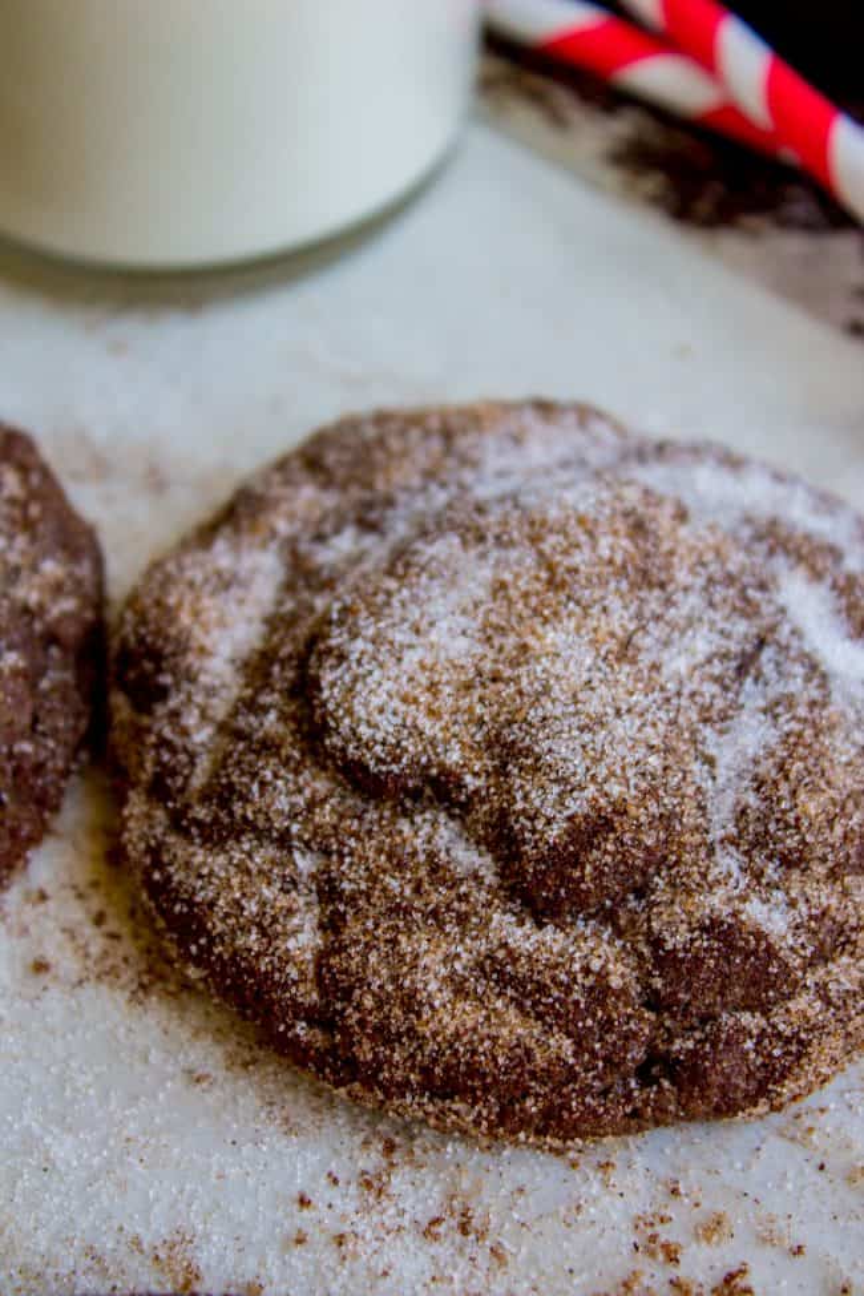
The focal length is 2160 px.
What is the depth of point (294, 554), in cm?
21.7
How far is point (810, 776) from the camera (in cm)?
19.7
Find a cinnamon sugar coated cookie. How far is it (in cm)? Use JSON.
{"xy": [512, 768], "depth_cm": 19.6}
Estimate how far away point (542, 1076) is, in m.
0.19
